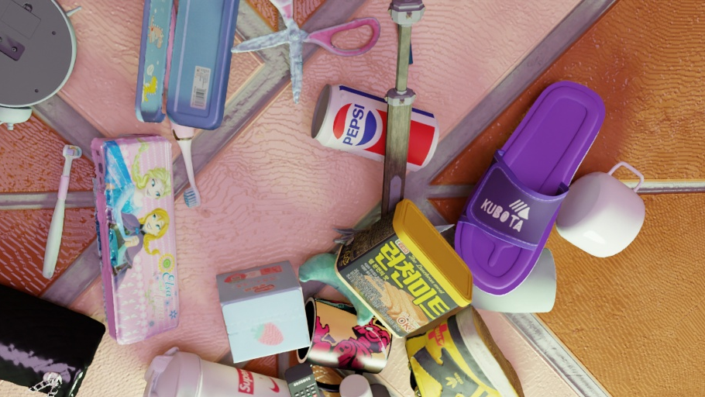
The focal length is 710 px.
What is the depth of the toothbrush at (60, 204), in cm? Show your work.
Opposite edges: (73, 145), (49, 278)
Actual size across the view: about 14.9 cm
Size in pixels = sqrt((73 - 49)^2 + (278 - 145)^2) = 135 px
Depth = focal length * actual size / size in pixels = 710 * 14.9 / 135 = 78.4 cm
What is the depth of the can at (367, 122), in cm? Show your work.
Opposite edges: (314, 109), (435, 147)
Actual size across the view: about 14.3 cm
Size in pixels = sqrt((435 - 314)^2 + (147 - 109)^2) = 127 px
Depth = focal length * actual size / size in pixels = 710 * 14.3 / 127 = 79.9 cm
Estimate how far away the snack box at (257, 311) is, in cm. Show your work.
Opposite edges: (254, 266), (274, 354)
Actual size across the view: about 10.6 cm
Size in pixels = sqrt((274 - 254)^2 + (354 - 266)^2) = 90 px
Depth = focal length * actual size / size in pixels = 710 * 10.6 / 90 = 83.6 cm
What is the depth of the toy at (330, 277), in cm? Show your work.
Opposite edges: (301, 264), (372, 317)
Actual size across the view: about 10.6 cm
Size in pixels = sqrt((372 - 301)^2 + (317 - 264)^2) = 89 px
Depth = focal length * actual size / size in pixels = 710 * 10.6 / 89 = 84.6 cm
